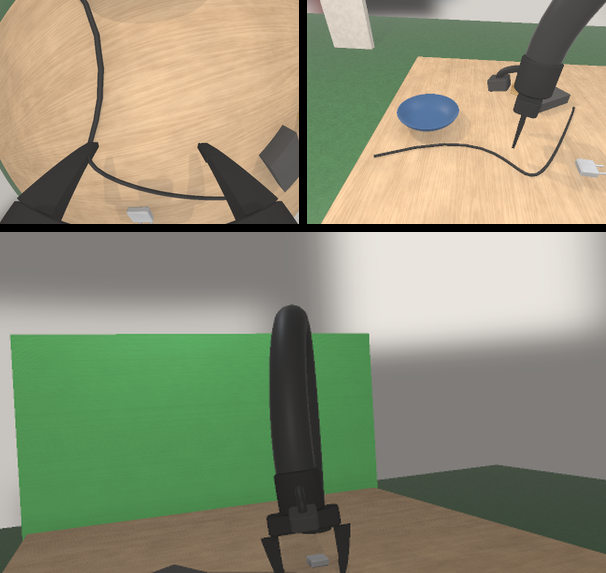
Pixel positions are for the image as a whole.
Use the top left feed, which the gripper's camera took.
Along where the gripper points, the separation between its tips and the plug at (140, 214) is 0.6cm.
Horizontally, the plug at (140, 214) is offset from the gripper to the left.
